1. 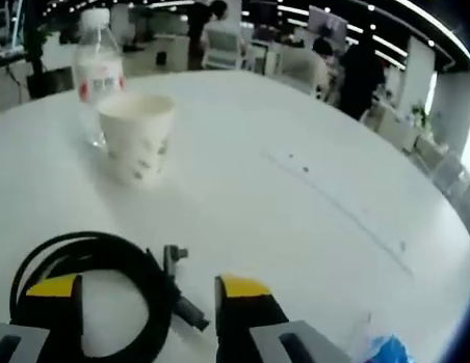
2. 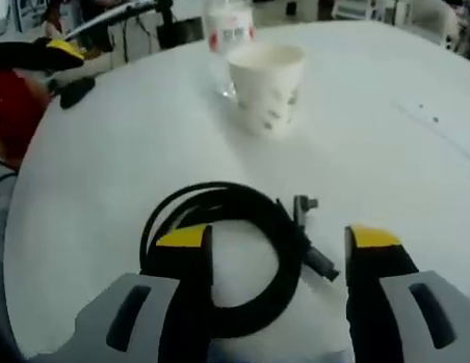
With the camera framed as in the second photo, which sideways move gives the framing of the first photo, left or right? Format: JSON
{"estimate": "right"}

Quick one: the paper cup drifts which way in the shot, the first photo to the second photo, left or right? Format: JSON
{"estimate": "right"}

